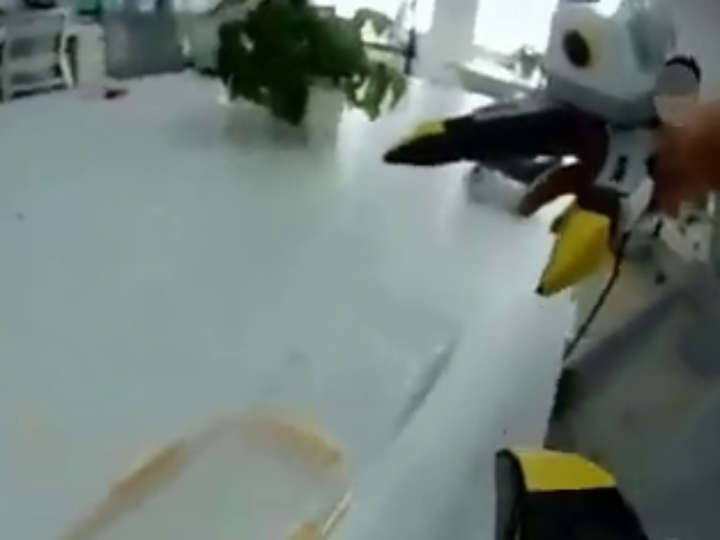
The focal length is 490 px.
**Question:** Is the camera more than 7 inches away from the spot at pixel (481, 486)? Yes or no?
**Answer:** yes

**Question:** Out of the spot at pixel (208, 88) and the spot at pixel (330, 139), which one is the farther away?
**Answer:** I think the spot at pixel (208, 88).

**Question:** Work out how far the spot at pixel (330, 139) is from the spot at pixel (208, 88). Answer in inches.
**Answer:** They're about 20.6 inches apart.

